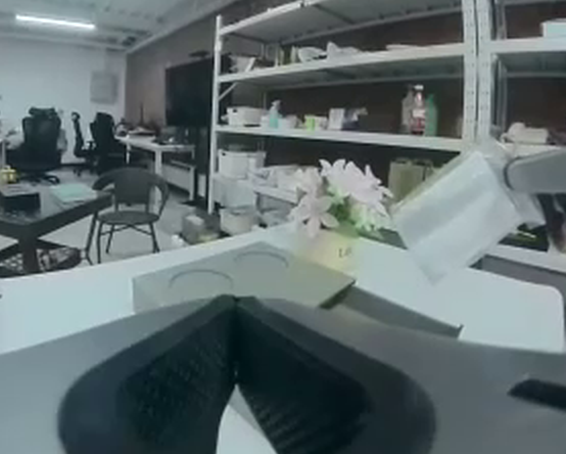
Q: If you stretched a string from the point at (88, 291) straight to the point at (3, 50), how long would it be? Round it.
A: 644cm.
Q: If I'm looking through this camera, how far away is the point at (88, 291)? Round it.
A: 41cm.
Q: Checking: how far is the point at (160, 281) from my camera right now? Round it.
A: 38cm.
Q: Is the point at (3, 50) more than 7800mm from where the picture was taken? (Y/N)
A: N.
